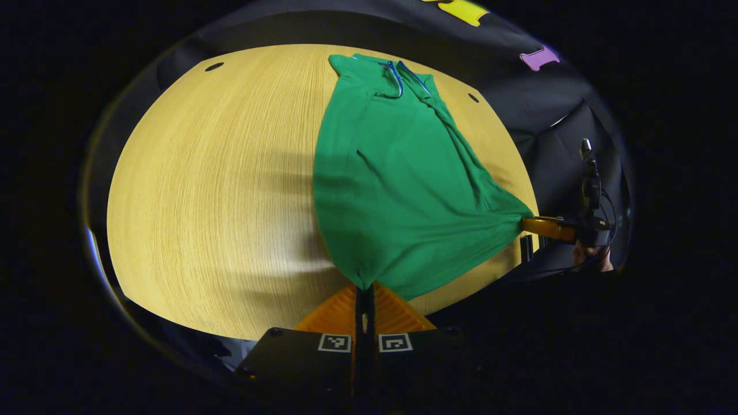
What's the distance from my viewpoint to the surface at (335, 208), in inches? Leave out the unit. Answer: 8.0
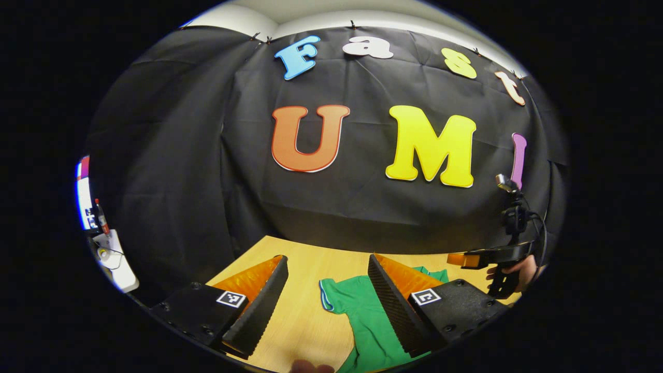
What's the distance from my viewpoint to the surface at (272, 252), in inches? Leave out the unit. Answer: 22.1
